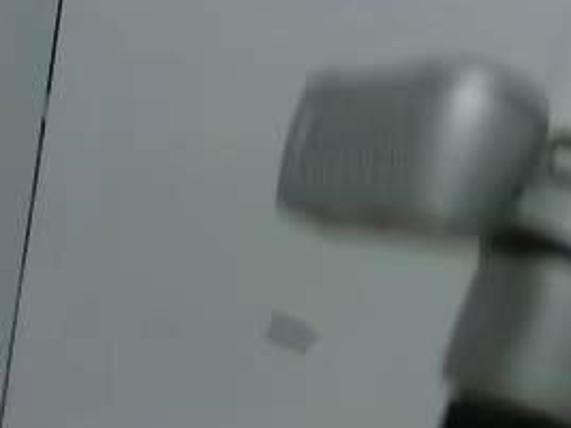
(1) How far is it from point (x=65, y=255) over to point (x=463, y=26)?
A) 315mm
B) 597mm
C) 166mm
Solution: A
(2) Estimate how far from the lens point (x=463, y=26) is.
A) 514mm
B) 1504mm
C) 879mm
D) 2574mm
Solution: C
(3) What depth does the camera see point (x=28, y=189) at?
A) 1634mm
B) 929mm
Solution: B
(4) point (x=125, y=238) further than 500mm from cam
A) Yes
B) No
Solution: A
